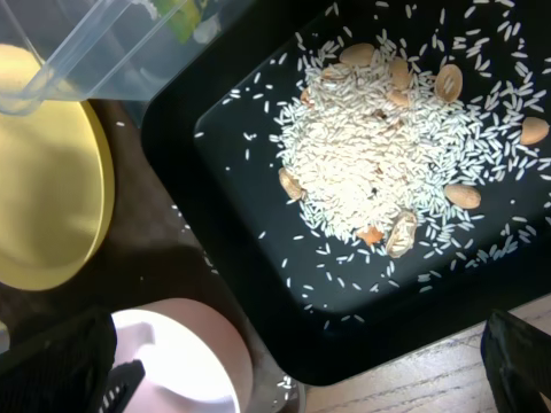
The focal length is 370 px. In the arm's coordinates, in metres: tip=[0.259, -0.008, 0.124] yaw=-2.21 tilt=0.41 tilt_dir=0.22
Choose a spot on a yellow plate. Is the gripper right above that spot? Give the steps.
Yellow plate: pixel (23, 168)
Spot straight below the gripper: (365, 230)
Gap right in the image ~ -0.276 m
Gap up in the image ~ 0.029 m
Image right, in the arm's axes = (cos(yaw), sin(yaw)) = (cos(-2.21), sin(-2.21)) = (-0.597, -0.803)
Image up, in the arm's axes = (-sin(yaw), cos(yaw)) = (0.803, -0.597)
Move = gap right * image right + gap up * image up = -0.276 * (-0.597, -0.803) + 0.029 * (0.803, -0.597) = (0.188, 0.204) m
Target = tip + move = (0.259, -0.008) + (0.188, 0.204) = (0.447, 0.196) m
Length of the move = sqrt(0.188**2 + 0.204**2) = 0.277 m
Lined up (within 0.02 m)? 0.277 >= 0.02, so no
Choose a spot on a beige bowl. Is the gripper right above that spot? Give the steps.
Beige bowl: pixel (176, 383)
Spot straight below the gripper: (365, 230)
Gap right in the image ~ -0.137 m
Gap up in the image ~ -0.131 m
Image right, in the arm's axes = (cos(yaw), sin(yaw)) = (cos(-2.21), sin(-2.21)) = (-0.597, -0.803)
Image up, in the arm's axes = (-sin(yaw), cos(yaw)) = (0.803, -0.597)
Move = gap right * image right + gap up * image up = -0.137 * (-0.597, -0.803) + (-0.131) * (0.803, -0.597) = (-0.023, 0.188) m
Target = tip + move = (0.259, -0.008) + (-0.023, 0.188) = (0.236, 0.180) m
Length of the move = sqrt((-0.023)**2 + 0.188**2) = 0.189 m
Lined up (within 0.02 m)? 0.189 >= 0.02, so no
